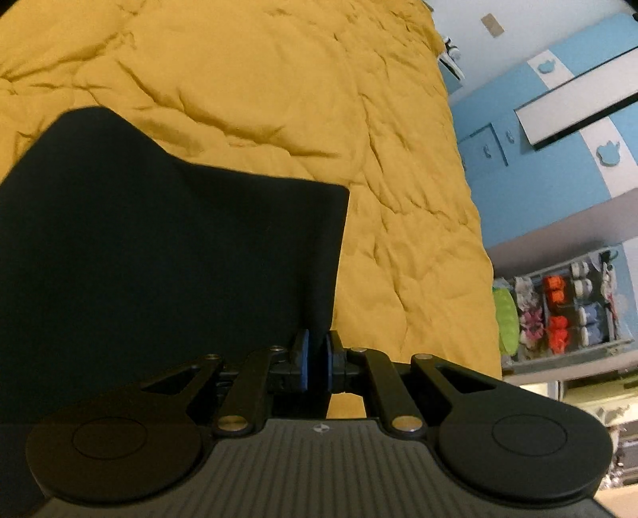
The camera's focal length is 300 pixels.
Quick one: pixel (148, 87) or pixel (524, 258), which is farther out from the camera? Pixel (524, 258).
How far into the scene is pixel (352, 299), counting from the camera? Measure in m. 0.230m.
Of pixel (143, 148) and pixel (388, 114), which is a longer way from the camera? Pixel (388, 114).
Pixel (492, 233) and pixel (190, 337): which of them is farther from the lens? Pixel (492, 233).
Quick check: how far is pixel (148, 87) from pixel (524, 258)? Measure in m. 1.654m.
